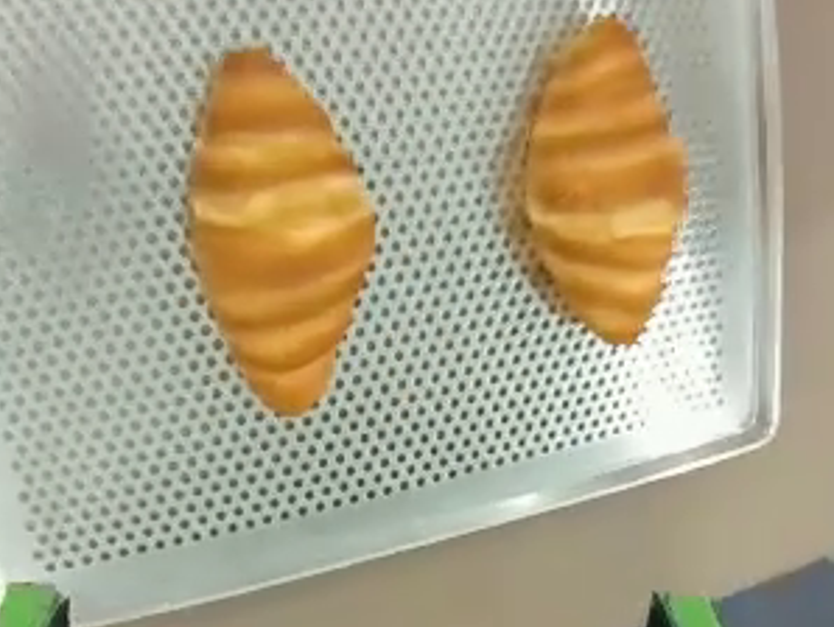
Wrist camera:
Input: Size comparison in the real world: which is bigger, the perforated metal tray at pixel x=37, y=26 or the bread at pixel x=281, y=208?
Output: perforated metal tray
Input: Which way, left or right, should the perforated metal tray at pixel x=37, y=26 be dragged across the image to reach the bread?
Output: right
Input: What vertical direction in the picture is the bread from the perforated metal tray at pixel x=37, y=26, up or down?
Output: down
